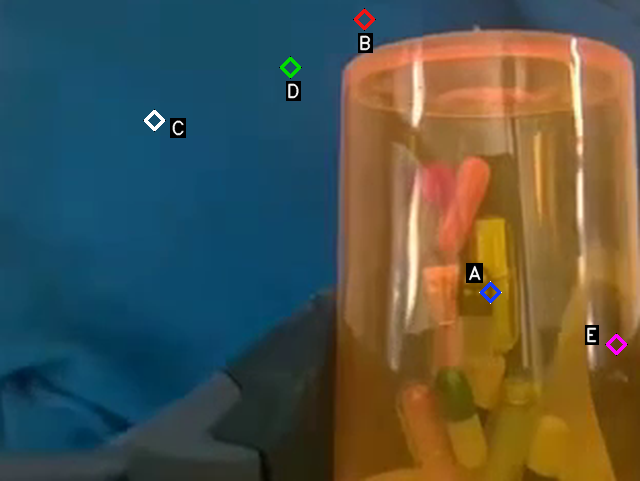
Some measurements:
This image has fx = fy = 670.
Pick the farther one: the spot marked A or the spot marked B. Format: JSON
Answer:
{"estimate": "spot marked B"}
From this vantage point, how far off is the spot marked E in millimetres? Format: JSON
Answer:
{"estimate_mm": 76}
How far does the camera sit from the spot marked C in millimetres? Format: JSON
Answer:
{"estimate_mm": 210}
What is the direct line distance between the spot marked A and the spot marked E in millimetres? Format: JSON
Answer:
{"estimate_mm": 16}
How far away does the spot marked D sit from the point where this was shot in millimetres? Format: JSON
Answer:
{"estimate_mm": 209}
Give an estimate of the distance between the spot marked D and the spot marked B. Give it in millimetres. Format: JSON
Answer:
{"estimate_mm": 28}
